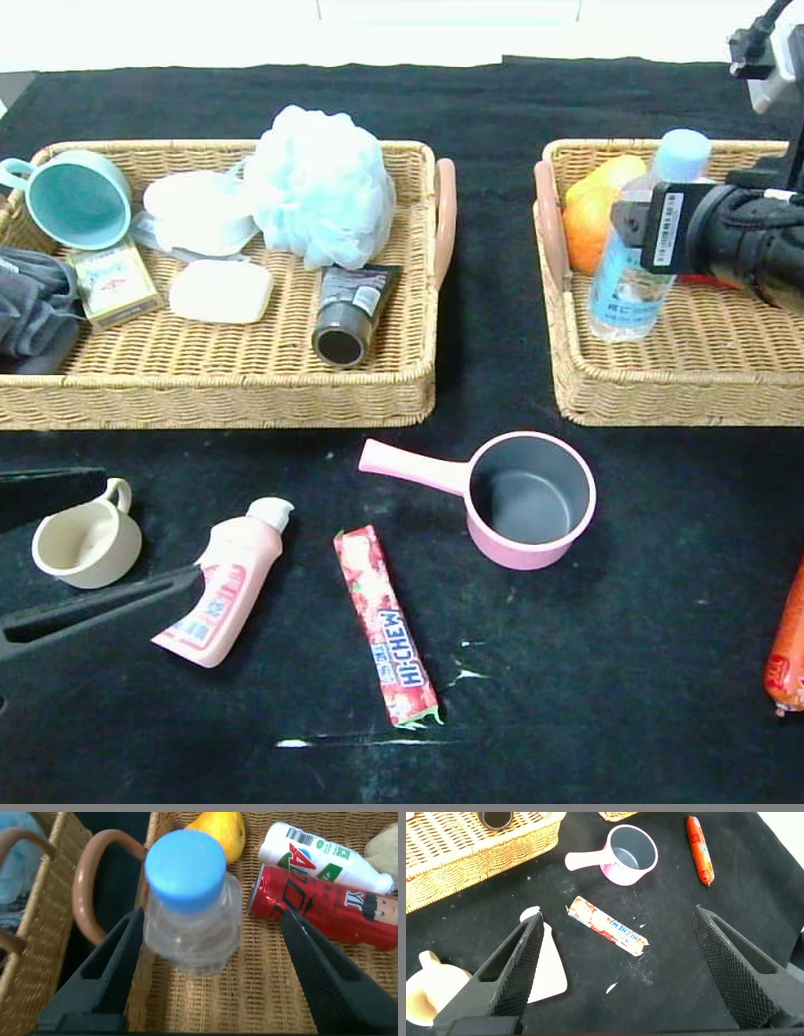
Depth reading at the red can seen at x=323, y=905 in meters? 0.195 metres.
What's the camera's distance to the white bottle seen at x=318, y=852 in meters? 0.219 metres.
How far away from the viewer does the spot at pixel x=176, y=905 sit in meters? 0.081 metres.
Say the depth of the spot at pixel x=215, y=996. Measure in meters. 0.226 metres.
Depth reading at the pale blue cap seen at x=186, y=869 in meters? 0.077 metres.
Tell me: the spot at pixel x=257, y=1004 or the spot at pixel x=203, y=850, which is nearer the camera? The spot at pixel x=203, y=850.
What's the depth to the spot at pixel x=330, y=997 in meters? 0.081 metres.
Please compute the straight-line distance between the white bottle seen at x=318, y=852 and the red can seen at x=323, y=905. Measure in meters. 0.066 metres.
